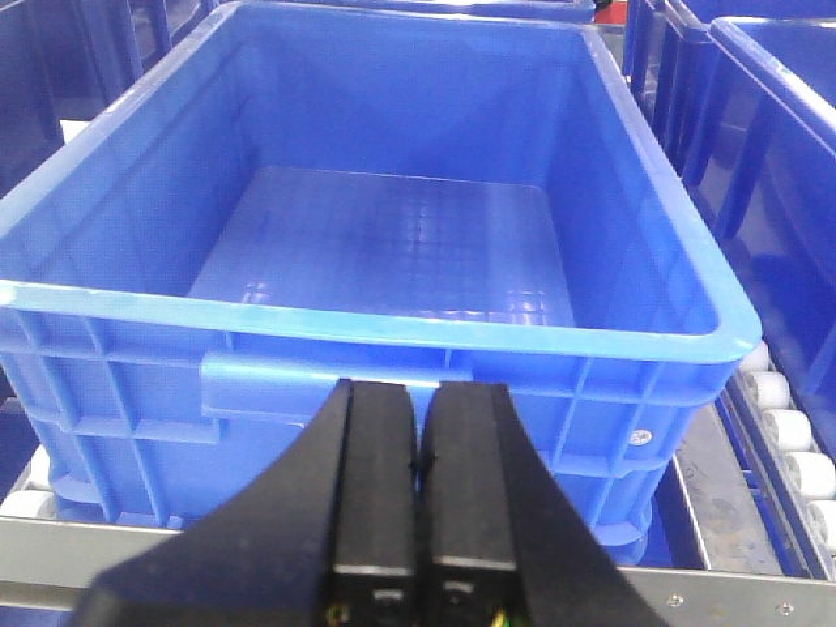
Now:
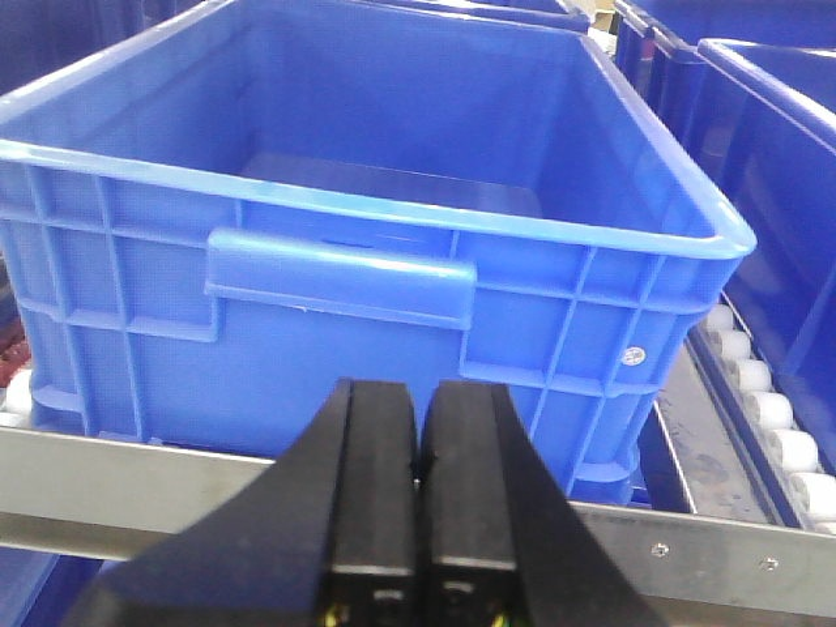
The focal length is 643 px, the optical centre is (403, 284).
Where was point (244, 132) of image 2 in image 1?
[244, 152]
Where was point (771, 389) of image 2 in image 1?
[790, 404]
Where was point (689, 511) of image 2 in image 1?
[703, 566]
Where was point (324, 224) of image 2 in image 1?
[315, 344]
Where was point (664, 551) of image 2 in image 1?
[679, 602]
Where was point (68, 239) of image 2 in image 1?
[65, 363]
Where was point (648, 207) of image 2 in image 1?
[653, 259]
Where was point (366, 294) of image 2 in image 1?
hidden
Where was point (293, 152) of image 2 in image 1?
[295, 164]
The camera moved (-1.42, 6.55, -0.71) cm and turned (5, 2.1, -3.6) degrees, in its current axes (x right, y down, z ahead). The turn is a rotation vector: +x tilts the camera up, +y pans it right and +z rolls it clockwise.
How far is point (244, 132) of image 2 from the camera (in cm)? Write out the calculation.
Match in image 1: (244, 152)
Lens distortion: small
Without the rotation = (244, 152) rotated by (-5, -2.1, 3.6) degrees = (228, 198)
Parallax in y = 198 − 132 = 66 px
Pixels from centre = 198 − 284 = -86 px
Depth = (focal length × move down − pixels from centre × move ahead) / parallax = (643 × 6.55 − (-86) × (-0.71)) / 66 = (4211.65 − 61.06) / 66 = 4150.59 / 66 = 62.9 cm
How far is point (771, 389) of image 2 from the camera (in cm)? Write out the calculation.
Match in image 1: (790, 404)
Lens distortion: small
Without the rotation = (790, 404) rotated by (-5, -2.1, 3.6) degrees = (757, 484)
Parallax in y = 484 − 389 = 95 px
Pixels from centre = 484 − 284 = 200 px
Depth = (focal length × move down − pixels from centre × move ahead) / parallax = (643 × 6.55 − 200 × (-0.71)) / 95 = (4211.65 − (-142)) / 95 = 4353.65 / 95 = 45.8 cm
